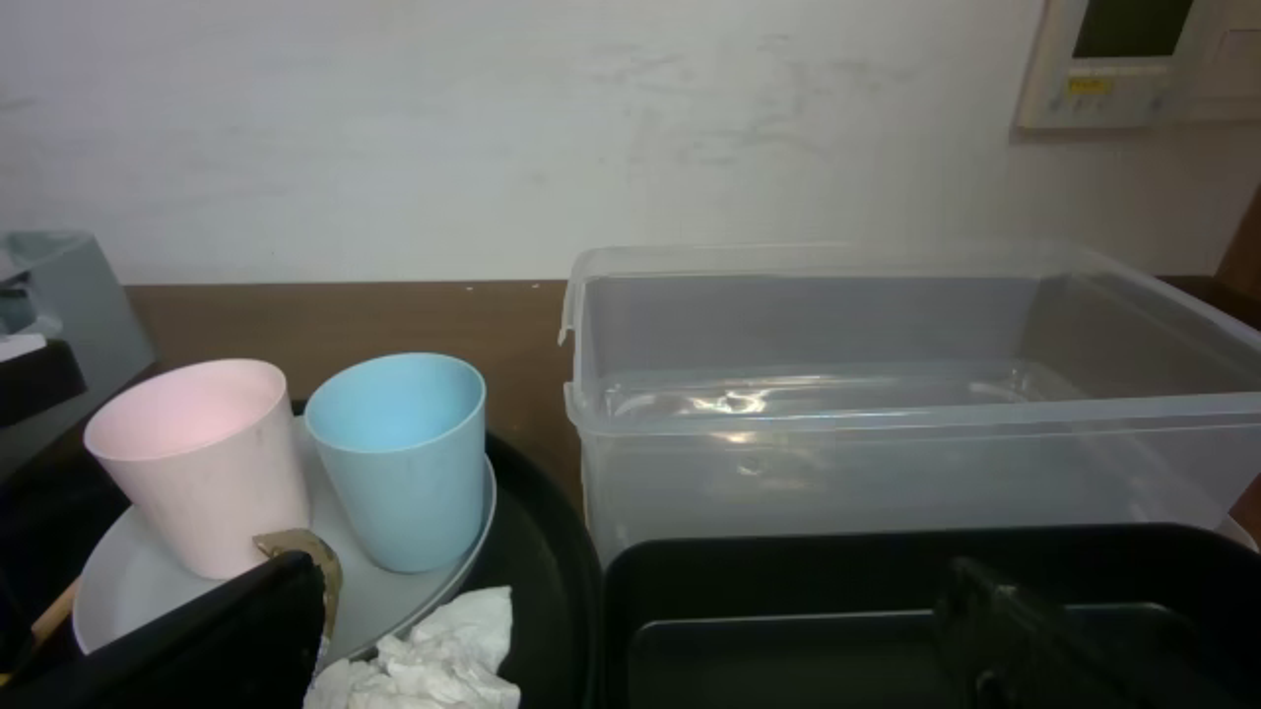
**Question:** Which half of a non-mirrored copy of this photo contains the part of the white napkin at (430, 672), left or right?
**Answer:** Left.

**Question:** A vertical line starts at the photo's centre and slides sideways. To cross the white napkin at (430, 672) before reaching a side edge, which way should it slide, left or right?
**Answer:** Left.

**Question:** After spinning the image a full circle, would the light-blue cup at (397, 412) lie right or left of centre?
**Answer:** Left.

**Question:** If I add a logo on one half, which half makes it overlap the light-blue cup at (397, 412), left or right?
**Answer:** Left.

